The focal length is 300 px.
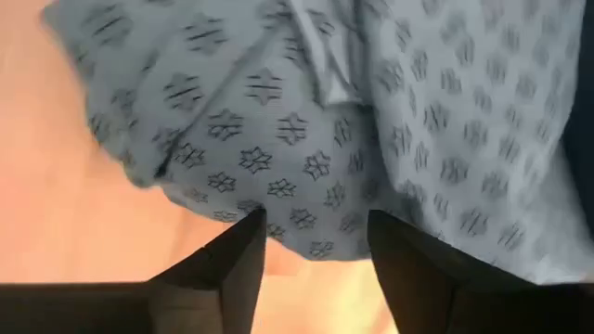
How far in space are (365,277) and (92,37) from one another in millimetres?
221

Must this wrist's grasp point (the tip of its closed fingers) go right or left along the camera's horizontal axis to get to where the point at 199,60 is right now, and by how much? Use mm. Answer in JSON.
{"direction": "left", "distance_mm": 39}

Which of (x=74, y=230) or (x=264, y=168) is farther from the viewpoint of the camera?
(x=74, y=230)

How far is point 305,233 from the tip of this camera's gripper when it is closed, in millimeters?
8

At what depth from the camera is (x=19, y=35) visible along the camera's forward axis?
11.5 centimetres

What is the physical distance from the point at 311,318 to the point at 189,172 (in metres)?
0.17

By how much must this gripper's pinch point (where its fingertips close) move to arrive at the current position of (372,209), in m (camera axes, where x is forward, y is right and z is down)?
(0.001, 0.018, -0.004)

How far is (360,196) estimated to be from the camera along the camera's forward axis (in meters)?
0.10

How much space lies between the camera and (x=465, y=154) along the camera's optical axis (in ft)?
0.36

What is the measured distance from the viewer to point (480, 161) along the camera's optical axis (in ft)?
0.36

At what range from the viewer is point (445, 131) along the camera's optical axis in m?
0.10

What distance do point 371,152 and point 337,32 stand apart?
40 mm

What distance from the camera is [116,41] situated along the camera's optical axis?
91 millimetres

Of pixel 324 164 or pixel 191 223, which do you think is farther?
pixel 191 223

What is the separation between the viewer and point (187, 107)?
0.09 metres

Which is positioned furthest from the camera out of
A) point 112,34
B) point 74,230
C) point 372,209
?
point 74,230

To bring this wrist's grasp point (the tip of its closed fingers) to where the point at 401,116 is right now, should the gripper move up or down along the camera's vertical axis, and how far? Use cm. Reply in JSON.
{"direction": "up", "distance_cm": 3.5}

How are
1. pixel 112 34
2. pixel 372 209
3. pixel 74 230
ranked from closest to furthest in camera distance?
pixel 112 34
pixel 372 209
pixel 74 230

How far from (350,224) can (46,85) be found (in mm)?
134

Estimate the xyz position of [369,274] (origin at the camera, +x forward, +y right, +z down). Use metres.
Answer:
(0.233, 0.058, 0.082)

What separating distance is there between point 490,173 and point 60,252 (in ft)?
0.64

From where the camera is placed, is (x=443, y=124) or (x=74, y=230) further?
(x=74, y=230)

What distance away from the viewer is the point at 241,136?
0.308 feet

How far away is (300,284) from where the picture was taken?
206 millimetres

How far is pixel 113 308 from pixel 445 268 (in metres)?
0.06

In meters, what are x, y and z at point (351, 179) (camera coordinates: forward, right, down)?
(0.102, 0.019, 0.004)

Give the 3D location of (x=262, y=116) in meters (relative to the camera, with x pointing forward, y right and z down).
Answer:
(0.092, -0.010, -0.016)
